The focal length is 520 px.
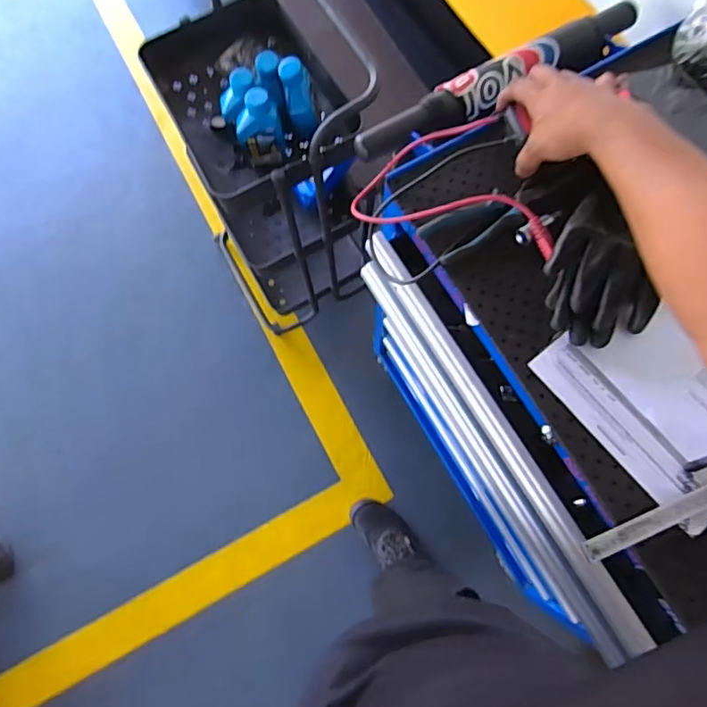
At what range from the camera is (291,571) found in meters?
1.39

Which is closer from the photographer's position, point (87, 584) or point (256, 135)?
point (256, 135)

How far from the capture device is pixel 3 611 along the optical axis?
4.388 ft

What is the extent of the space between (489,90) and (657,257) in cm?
36.8

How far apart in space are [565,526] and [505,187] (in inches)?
14.61

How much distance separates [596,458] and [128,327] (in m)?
1.39

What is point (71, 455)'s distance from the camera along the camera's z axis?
143.4 cm

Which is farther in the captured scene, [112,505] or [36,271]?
[36,271]

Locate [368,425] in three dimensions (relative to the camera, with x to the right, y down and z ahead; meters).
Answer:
(0.036, 0.192, 1.451)

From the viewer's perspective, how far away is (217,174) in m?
0.91

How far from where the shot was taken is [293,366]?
1479 mm

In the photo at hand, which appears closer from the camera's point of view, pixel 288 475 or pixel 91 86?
pixel 288 475

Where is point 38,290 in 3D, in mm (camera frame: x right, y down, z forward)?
(-983, -198, 1564)

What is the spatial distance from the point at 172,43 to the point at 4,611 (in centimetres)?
141.8

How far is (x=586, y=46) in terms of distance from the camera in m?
0.69

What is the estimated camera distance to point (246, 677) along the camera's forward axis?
1398 mm

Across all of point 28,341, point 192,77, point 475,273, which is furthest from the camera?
point 28,341

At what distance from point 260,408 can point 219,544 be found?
37.1 centimetres

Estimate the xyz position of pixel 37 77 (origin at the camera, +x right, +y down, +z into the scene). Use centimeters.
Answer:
(-109.8, -95.7, 168.2)

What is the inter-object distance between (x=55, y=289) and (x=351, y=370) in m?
0.96

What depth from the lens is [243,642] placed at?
1397mm

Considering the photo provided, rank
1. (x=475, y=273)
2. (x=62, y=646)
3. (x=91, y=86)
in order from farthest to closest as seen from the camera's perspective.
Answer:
(x=91, y=86) → (x=62, y=646) → (x=475, y=273)

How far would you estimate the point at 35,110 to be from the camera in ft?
5.45
